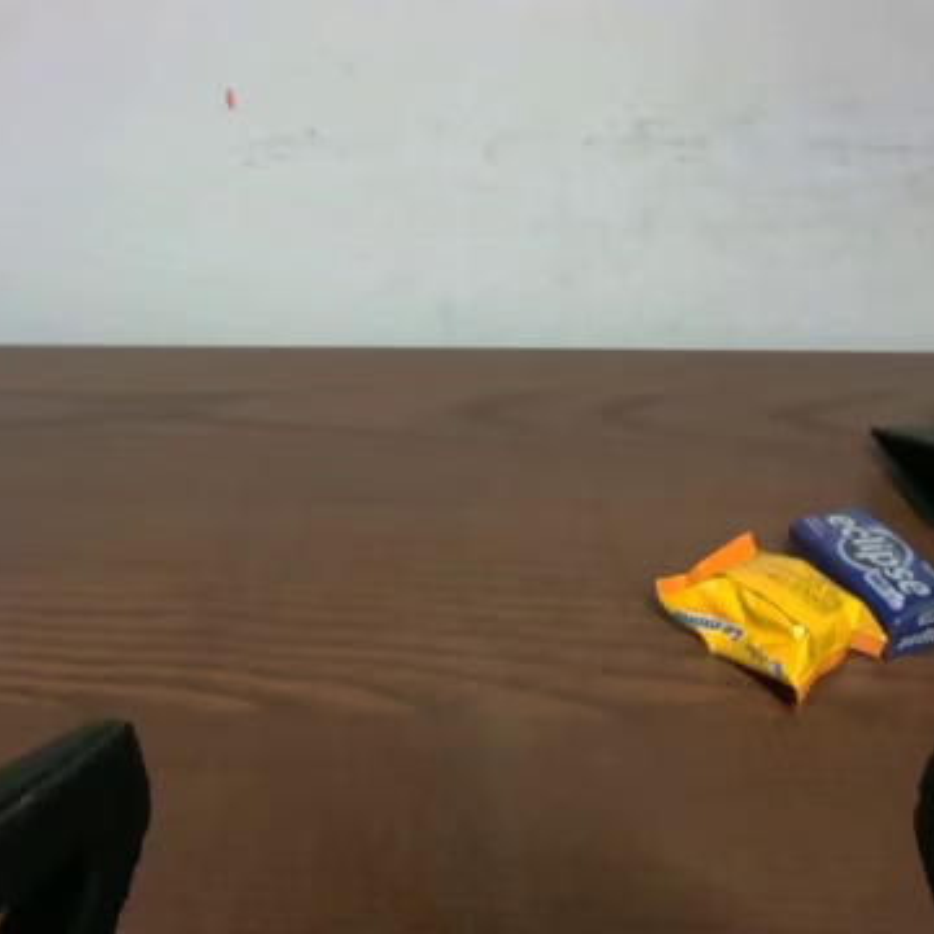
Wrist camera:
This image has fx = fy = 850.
1. Right or left: which direction should I push the blue wrapper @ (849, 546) to close its gap with the photo's centre line?
left
2. Does the right side of the frame lie nearer to the yellow packet @ (769, 613) than the left side does?
yes
3. If the camera pans steadily, which direction, left or right, keeps the blue wrapper in view the longest?
right
4. If this image were rotated 180 degrees, which side of the yellow packet @ (769, 613) would the gripper be on, right or left?
right
